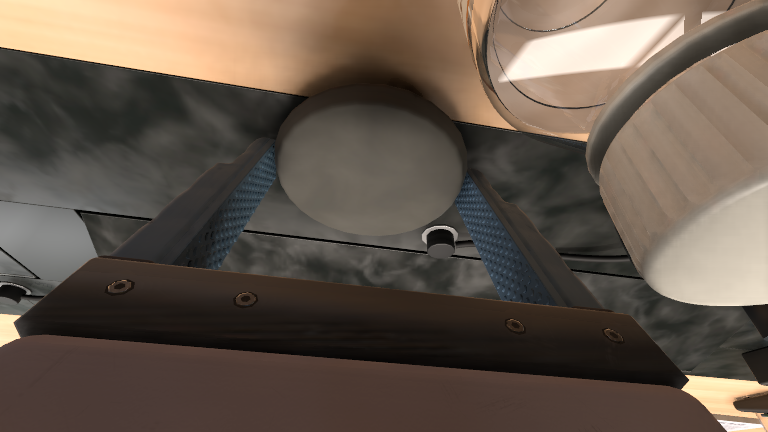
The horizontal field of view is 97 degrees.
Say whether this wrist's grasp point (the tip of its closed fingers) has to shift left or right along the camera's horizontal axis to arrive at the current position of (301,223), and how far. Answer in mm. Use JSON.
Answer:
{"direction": "left", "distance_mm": 57}

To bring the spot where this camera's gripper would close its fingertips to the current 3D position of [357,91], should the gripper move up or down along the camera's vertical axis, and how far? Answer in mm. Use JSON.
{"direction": "up", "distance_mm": 31}

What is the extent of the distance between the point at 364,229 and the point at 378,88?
0.326ft

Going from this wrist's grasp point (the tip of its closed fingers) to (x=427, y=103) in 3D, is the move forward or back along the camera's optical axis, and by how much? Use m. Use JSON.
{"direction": "back", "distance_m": 0.044}

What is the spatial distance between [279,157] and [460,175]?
98mm

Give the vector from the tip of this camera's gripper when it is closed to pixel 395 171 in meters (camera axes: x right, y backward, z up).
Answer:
(0.014, 0.020, -0.002)

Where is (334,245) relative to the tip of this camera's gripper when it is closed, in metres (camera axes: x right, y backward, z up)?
(-0.034, -0.085, -0.051)

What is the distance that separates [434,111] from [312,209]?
3.83 inches

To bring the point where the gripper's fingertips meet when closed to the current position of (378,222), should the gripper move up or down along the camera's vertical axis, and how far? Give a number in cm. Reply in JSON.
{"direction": "down", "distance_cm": 3.0}

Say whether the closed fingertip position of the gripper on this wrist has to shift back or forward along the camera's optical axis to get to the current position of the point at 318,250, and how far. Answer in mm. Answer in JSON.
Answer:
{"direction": "forward", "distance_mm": 88}

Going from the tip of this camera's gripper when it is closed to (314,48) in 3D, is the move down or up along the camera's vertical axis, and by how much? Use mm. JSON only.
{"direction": "up", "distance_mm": 54}

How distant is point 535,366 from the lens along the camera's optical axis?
2.66 inches

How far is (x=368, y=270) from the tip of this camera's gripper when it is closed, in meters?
0.13

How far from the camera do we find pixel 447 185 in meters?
0.19

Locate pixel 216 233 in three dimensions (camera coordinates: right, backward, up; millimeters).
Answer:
(-59, -121, -6)

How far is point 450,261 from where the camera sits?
304mm

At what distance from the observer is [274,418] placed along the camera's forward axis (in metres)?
0.05

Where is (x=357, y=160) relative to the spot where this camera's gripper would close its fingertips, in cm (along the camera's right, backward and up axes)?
(-0.6, 2.5, 0.3)

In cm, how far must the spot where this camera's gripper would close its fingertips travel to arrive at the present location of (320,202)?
3.6

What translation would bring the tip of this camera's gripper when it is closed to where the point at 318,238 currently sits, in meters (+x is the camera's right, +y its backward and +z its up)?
(-0.048, -0.085, -0.045)
